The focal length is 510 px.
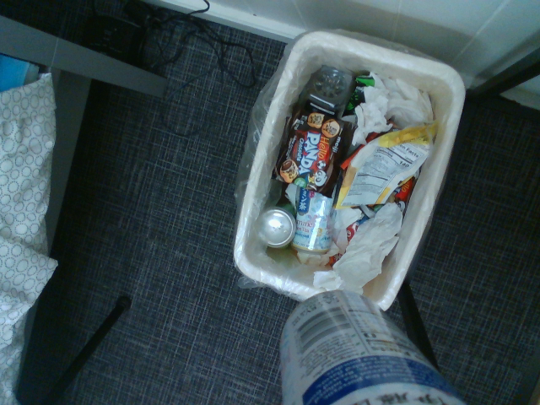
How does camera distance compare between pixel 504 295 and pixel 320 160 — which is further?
pixel 504 295

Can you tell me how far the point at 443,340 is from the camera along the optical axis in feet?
3.712

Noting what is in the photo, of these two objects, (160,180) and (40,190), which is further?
(160,180)

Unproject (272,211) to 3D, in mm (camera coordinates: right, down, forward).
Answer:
(3, 24, 906)

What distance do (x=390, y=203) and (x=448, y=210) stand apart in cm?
32.3

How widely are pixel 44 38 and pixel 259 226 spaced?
447 mm

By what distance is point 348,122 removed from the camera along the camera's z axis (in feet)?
2.701

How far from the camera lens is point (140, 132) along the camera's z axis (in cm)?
119.9

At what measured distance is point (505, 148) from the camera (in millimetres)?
1059

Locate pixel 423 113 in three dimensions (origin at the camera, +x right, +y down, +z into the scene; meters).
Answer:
(0.243, -0.134, 0.816)

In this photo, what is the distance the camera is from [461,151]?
1.075m

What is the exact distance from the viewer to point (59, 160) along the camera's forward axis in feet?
3.820

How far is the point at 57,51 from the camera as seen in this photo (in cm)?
72.7

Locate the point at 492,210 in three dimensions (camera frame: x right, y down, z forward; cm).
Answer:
(46.2, 2.7, 107.8)

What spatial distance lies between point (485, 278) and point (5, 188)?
92.7cm

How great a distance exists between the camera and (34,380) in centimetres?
135.5

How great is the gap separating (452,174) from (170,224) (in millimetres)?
646

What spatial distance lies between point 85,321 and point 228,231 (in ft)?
1.444

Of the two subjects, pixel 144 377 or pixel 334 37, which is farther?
pixel 144 377

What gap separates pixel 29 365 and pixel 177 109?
786 mm

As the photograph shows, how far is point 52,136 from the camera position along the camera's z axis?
2.525 ft
